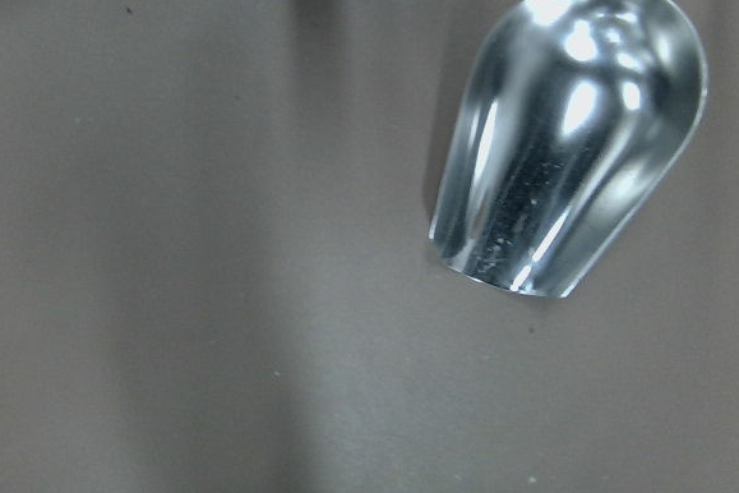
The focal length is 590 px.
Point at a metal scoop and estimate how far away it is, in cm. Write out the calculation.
Location: (585, 96)
Endpoints: (501, 21), (675, 159)
Apparent size = sqrt((675 - 501)**2 + (159 - 21)**2) = 222 px
Physical size ~ 9.8 cm
Depth = focal length * physical size / apparent size = 590 * 9.8 / 222 = 26.0 cm
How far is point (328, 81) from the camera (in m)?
0.285
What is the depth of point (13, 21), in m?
0.280
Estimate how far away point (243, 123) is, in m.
0.287
